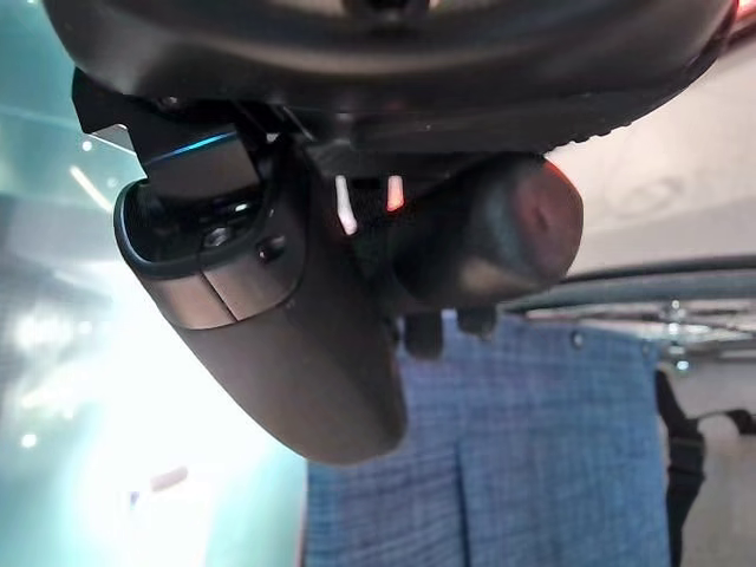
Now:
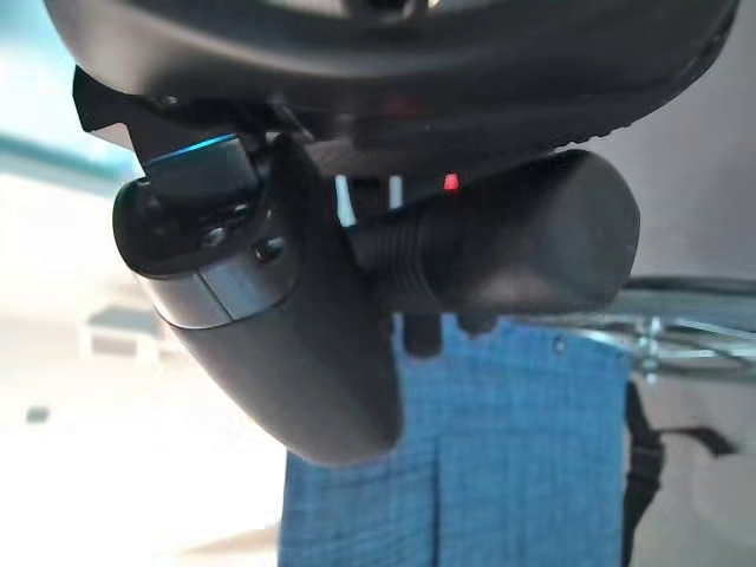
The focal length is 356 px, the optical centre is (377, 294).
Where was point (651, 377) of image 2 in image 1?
[682, 364]
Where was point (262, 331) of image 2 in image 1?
on the gripper
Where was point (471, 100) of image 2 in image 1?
on the gripper
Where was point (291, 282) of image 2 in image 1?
on the gripper
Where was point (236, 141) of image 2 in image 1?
on the gripper
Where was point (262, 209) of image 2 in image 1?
on the gripper
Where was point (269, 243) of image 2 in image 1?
on the gripper
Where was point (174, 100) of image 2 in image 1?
on the gripper
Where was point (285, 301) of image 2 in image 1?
on the gripper
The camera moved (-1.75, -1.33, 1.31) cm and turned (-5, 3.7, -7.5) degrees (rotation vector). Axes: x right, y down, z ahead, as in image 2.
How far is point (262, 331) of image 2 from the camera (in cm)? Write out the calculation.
Same point in image 1: it moves with the camera, so can't triangulate
Estimated depth ≈ 6.3 cm
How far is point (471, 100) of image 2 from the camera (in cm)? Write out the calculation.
Same point in image 1: it moves with the camera, so can't triangulate
Estimated depth ≈ 5.5 cm
